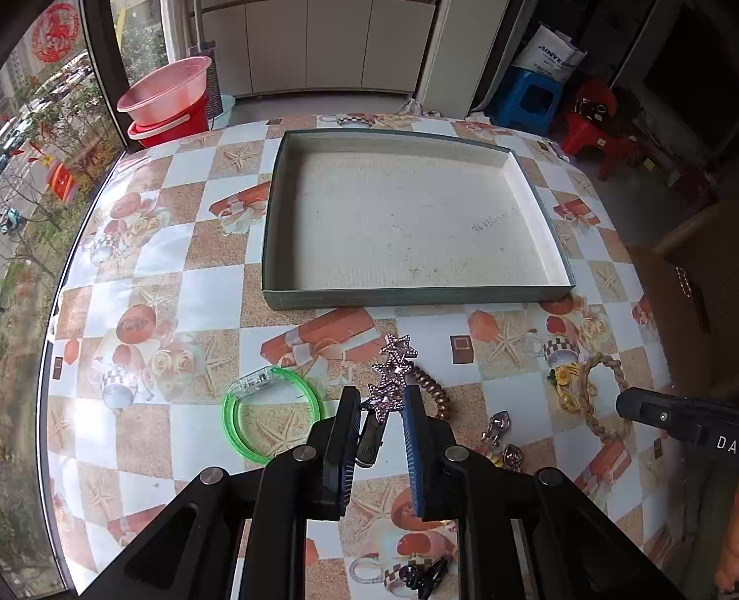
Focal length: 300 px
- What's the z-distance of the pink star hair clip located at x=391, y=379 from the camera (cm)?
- about 13.1 centimeters
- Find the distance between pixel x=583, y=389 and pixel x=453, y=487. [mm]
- about 268 millimeters
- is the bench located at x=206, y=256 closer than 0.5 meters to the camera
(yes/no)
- yes
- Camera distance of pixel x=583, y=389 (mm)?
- about 245 millimeters
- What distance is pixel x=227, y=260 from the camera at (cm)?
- about 26.9 centimeters
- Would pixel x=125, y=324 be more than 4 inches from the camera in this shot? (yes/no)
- yes
